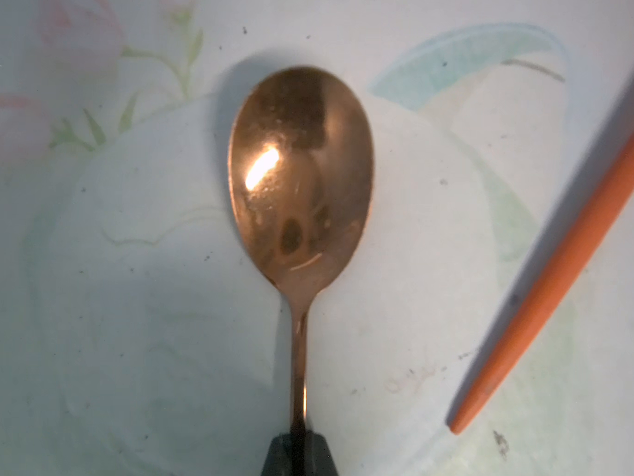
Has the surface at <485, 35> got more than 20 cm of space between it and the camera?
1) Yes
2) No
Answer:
2) No
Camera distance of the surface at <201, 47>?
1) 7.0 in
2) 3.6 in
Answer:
2) 3.6 in
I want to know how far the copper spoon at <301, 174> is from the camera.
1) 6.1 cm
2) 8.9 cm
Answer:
2) 8.9 cm
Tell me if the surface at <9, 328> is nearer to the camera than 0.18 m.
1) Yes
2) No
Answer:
1) Yes
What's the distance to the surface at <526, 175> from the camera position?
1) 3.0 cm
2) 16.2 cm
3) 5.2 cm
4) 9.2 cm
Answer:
4) 9.2 cm
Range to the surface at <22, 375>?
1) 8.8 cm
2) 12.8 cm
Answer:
1) 8.8 cm
